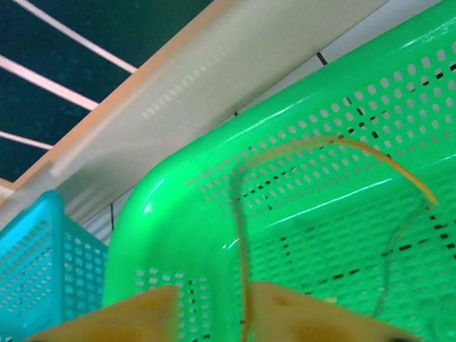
wrist image vertical delta from the tool axis to the green basket @ [418, 93]	up: 2 cm
the green basket @ [418, 93] forward offset from the jaw tips along the gripper's axis	14 cm
approach-axis distance from the jaw tips to the teal basket @ [35, 278]	26 cm
the green basket @ [418, 93] lateral offset from jaws	right: 12 cm
